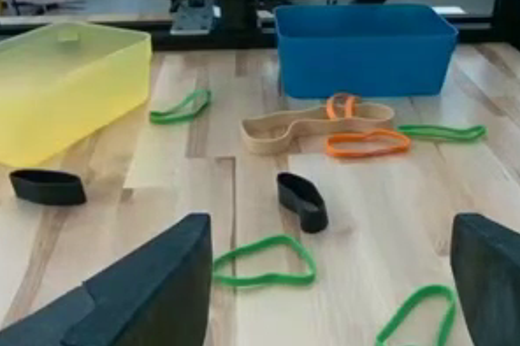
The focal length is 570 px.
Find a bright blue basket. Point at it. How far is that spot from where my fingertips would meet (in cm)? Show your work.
Where the fingertips would meet: pixel (335, 236), depth ≈ 11.0 cm
Bright blue basket: pixel (361, 50), depth ≈ 57.7 cm
Ahead = object depth - fingertip depth = 57.7 - 11.0 = 46.7 cm
Right of the fingertips ≈ 6.9 cm
Down from the fingertips ≈ -10.7 cm
Total distance = √(ahead² + right² + down²) = √(46.7² + 6.9² + (-10.7)²) = 48.4 cm
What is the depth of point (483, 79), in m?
0.647
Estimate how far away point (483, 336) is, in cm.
9.2
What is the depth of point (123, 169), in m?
0.470
